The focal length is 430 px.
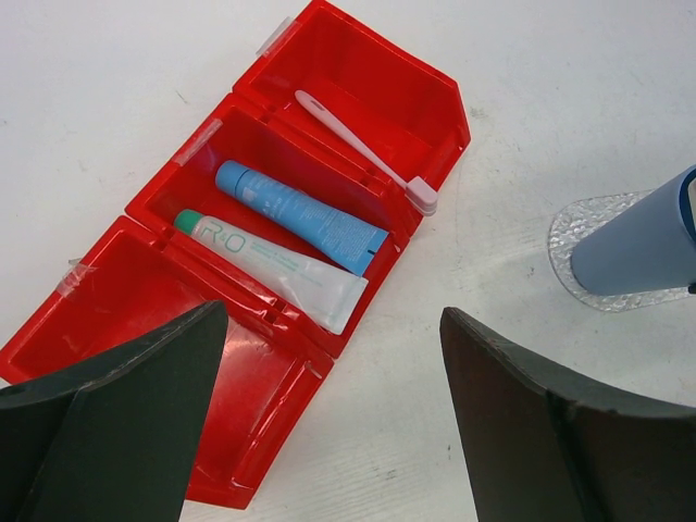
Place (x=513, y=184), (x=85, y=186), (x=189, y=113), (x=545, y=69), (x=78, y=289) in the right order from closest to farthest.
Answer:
(x=78, y=289), (x=85, y=186), (x=189, y=113), (x=513, y=184), (x=545, y=69)

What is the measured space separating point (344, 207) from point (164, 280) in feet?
0.51

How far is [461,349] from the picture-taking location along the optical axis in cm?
12.3

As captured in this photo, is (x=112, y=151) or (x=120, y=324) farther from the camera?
(x=112, y=151)

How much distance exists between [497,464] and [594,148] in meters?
0.47

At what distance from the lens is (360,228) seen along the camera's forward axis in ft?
1.12

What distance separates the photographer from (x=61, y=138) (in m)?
0.37

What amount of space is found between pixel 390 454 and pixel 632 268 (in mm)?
243

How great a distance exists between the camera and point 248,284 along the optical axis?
0.28 meters

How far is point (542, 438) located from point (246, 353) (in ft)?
0.98

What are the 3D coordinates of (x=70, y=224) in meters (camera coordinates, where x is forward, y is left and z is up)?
(0.352, 0.229, 0.034)

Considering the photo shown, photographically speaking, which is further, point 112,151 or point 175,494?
point 112,151

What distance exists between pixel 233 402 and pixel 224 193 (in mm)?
176

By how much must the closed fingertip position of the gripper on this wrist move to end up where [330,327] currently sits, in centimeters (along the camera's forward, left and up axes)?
(16.4, 0.6, -2.8)

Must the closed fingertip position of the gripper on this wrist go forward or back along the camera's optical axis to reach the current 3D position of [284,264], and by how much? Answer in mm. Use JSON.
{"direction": "forward", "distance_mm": 174}

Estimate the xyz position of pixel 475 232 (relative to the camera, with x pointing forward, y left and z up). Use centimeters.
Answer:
(40.9, -12.4, 3.2)

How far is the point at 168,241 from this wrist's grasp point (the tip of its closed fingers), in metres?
0.18

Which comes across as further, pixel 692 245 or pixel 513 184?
pixel 513 184

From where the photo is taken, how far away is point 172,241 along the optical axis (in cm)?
28.3

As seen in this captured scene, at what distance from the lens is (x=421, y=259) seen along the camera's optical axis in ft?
1.29

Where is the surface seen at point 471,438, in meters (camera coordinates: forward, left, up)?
(0.114, -0.034, -0.046)

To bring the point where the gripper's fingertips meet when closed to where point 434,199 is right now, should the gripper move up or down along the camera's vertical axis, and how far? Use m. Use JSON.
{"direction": "up", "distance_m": 0.068}

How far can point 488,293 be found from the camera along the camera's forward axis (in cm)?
39.5

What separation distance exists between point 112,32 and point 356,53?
0.24 meters

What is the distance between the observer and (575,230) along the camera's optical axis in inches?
16.77

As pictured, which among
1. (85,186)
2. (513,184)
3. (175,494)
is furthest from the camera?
(513,184)

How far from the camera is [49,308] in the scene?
0.26 m
